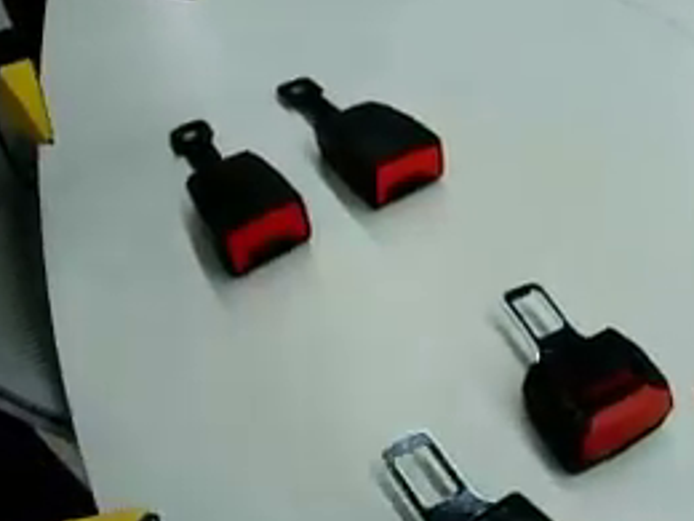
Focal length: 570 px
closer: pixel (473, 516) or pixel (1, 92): pixel (473, 516)
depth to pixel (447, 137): 35.3 cm
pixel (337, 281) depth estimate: 28.0 cm
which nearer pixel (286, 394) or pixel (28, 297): pixel (286, 394)
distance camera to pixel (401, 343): 25.1 cm
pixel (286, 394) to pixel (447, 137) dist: 19.9 cm
